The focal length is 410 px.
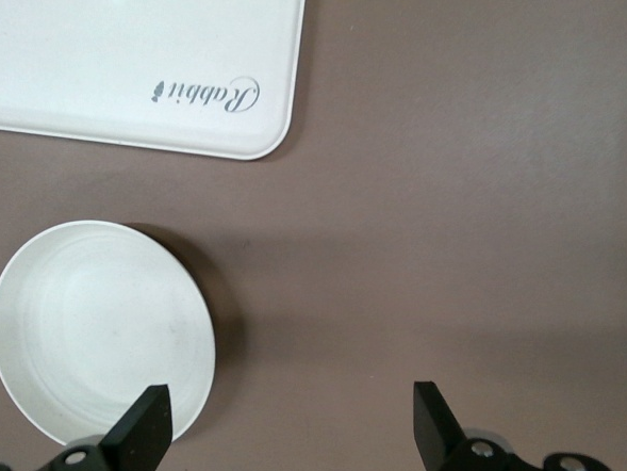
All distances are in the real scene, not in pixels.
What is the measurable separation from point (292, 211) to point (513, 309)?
17.9 centimetres

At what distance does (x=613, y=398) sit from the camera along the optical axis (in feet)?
0.959

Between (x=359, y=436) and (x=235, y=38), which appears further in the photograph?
(x=359, y=436)

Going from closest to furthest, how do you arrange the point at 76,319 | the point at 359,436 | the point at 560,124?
the point at 560,124, the point at 359,436, the point at 76,319

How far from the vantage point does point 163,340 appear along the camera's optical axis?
339 mm

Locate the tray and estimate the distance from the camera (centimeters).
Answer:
(137, 58), 31.4 centimeters

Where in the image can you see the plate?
(102, 340)

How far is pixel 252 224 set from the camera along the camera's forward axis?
321mm

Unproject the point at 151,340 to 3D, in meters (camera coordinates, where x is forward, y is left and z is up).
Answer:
(0.341, 0.134, -0.087)

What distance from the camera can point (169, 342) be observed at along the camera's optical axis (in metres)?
0.337

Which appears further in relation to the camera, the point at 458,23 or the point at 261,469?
the point at 261,469

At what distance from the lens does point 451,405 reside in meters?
0.312

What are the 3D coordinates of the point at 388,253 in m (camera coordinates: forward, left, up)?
(0.307, -0.056, -0.013)

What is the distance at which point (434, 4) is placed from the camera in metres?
0.283

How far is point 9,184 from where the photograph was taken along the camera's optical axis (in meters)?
0.348

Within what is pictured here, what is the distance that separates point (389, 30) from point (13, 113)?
30.2 centimetres

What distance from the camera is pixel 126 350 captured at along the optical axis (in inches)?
13.62

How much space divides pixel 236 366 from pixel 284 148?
179 millimetres

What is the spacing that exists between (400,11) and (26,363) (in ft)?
1.353
